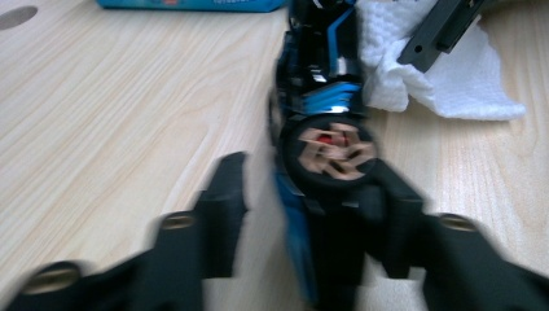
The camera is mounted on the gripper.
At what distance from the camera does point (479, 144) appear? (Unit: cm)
14.0
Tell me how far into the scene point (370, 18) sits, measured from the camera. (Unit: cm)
10.9
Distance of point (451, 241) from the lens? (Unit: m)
0.060
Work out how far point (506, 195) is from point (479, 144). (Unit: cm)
2.8
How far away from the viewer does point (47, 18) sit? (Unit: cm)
28.9
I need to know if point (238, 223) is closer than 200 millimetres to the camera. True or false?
True
